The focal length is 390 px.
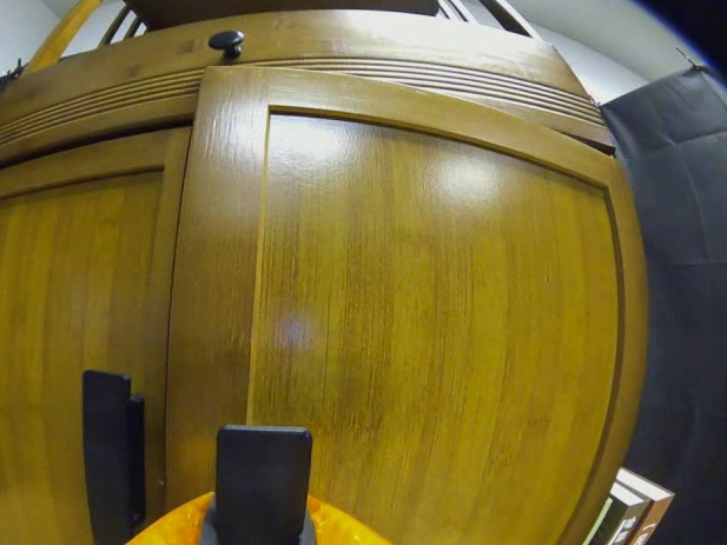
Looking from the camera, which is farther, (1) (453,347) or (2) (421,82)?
(2) (421,82)

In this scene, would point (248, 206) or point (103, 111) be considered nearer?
point (248, 206)

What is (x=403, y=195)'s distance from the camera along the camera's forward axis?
7.37 inches

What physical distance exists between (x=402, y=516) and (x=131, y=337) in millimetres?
195

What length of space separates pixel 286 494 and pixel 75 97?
1.182 feet

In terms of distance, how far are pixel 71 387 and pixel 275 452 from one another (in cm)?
18.4

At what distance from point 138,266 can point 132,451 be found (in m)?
0.129

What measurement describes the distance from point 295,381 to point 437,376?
67mm

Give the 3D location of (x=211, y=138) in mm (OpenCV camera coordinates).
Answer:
(-72, -82, 173)

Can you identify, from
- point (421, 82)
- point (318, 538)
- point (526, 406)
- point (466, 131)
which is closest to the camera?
point (318, 538)

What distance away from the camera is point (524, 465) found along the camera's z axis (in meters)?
0.166

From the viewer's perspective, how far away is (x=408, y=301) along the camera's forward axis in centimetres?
17.4

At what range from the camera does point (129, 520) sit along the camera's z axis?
0.462 feet

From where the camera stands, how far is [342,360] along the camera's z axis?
0.531ft

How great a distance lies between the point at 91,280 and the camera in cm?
19.7

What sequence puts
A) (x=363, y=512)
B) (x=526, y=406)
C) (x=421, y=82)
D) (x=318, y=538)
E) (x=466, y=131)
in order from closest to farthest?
(x=318, y=538) → (x=363, y=512) → (x=526, y=406) → (x=466, y=131) → (x=421, y=82)

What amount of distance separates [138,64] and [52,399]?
0.316 m

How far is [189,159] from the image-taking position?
0.168 meters

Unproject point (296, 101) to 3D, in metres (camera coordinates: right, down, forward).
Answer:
(-0.030, -0.109, 0.189)

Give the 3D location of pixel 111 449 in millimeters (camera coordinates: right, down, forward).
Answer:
(-132, 108, 149)

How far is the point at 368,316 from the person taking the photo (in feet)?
0.552

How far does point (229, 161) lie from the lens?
171mm

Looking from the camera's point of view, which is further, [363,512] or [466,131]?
[466,131]
